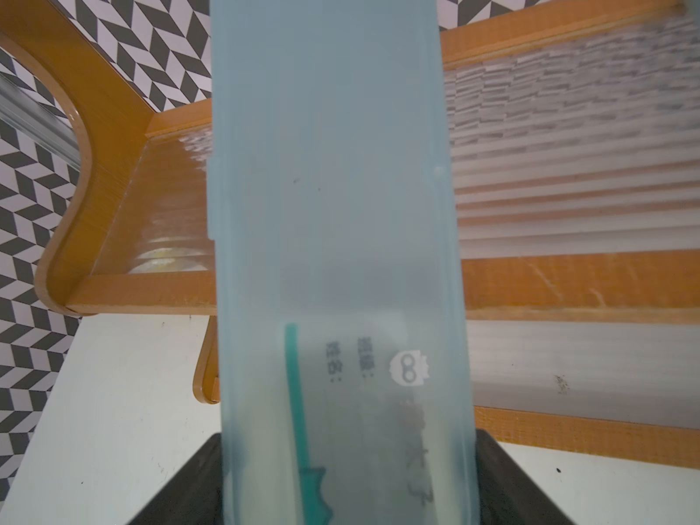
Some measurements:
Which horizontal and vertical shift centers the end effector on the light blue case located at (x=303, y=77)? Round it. Left by 0.01 meters / up by 0.10 meters
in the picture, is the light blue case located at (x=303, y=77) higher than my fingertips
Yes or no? Yes
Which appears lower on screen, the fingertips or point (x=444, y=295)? The fingertips
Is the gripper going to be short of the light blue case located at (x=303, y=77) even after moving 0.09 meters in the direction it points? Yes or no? No
